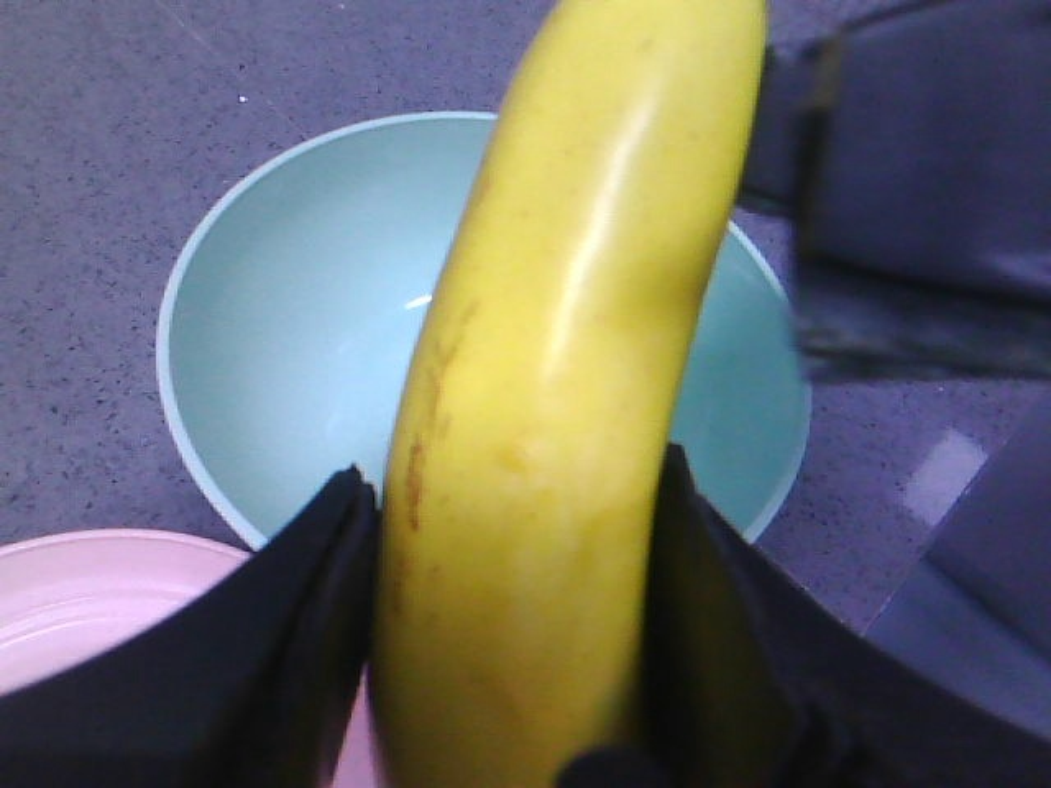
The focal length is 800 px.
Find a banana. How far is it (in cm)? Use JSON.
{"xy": [552, 348], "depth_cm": 9.8}
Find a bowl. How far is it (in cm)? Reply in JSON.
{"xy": [298, 294], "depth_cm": 30.0}
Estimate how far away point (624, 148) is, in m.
0.102
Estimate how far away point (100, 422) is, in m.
0.314
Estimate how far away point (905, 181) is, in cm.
10.1
